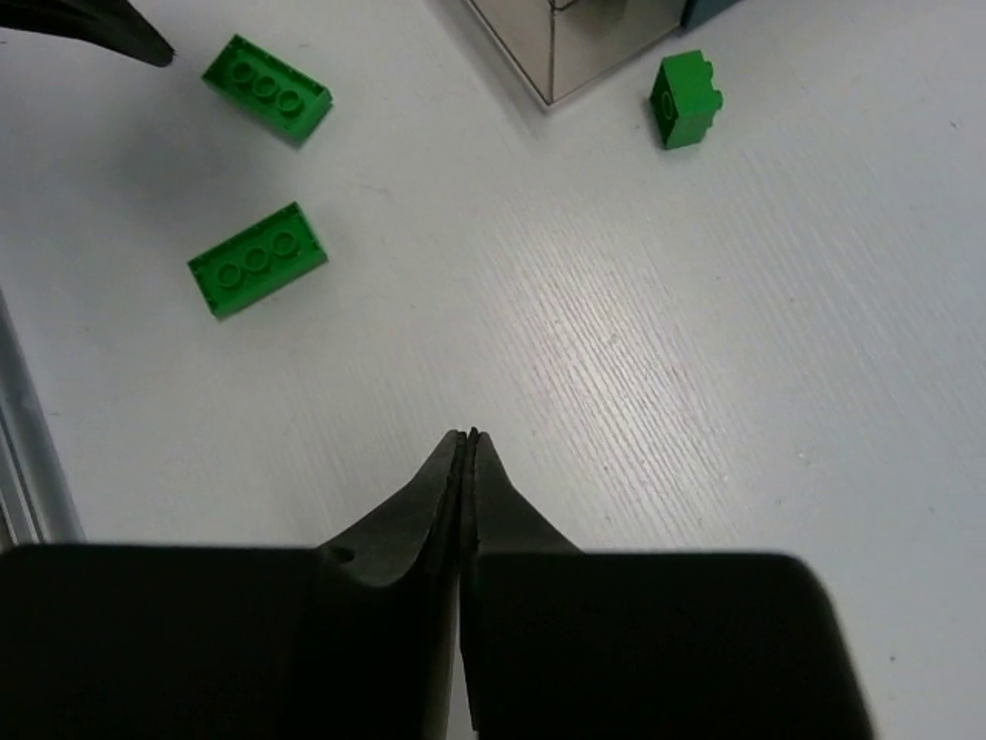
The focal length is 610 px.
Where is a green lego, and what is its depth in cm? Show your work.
Position in the image: (288, 100)
Endpoints: (254, 111), (283, 64)
Span in pixels = √((283 - 254)² + (111 - 64)²) = 55 px
Physical span ≈ 3.1 cm
Depth = focal length · physical span / span in pixels = 610 · 3.1 / 55 = 34.4 cm
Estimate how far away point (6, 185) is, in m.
0.330
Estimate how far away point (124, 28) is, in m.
0.216
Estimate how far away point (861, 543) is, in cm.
27.6
